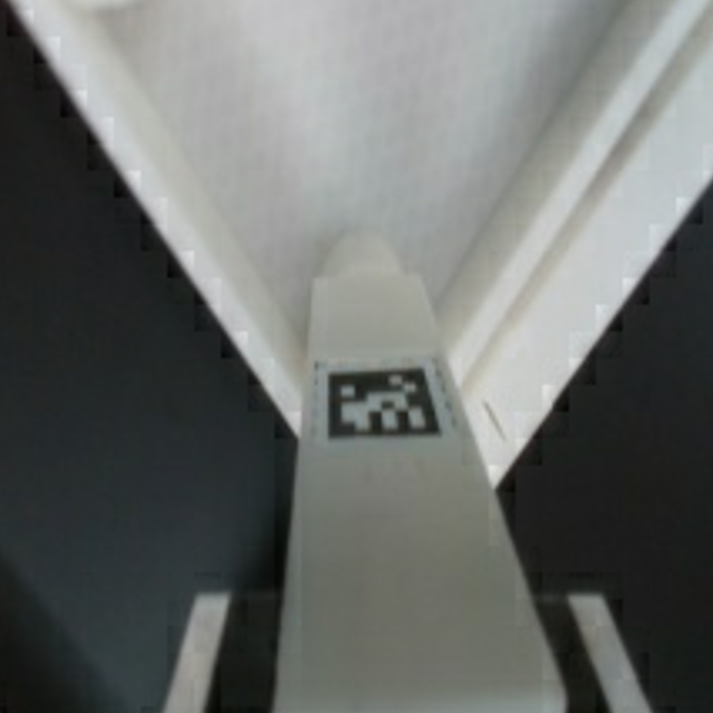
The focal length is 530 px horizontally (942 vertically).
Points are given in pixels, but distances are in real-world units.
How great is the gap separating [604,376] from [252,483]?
0.443 ft

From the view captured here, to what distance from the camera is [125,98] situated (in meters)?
0.154

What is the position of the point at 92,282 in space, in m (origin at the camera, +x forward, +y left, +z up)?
(0.180, 0.089, 0.014)

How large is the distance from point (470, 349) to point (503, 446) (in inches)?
0.83

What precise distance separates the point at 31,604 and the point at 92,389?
0.187 feet

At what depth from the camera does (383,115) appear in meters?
0.176

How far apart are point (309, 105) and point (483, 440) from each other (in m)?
0.084

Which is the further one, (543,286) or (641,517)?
(641,517)

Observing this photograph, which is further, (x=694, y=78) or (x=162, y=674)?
(x=162, y=674)

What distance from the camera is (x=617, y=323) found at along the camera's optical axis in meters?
0.197

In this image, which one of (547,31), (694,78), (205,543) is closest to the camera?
(694,78)

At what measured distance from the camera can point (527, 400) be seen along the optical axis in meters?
0.170

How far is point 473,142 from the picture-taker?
0.180m

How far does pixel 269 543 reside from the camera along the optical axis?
0.204 metres

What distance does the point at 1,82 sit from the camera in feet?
0.543

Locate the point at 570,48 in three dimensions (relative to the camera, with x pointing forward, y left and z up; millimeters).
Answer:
(176, -71, 58)

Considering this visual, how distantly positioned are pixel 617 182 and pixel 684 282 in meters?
0.059

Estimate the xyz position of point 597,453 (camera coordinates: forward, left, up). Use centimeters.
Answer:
(20.7, -9.4, -2.1)

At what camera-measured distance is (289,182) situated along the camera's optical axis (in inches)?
7.00

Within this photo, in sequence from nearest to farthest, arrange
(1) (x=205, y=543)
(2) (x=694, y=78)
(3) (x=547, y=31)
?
(2) (x=694, y=78) → (3) (x=547, y=31) → (1) (x=205, y=543)

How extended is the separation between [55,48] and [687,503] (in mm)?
240

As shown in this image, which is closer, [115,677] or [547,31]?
[547,31]

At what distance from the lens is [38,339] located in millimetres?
183
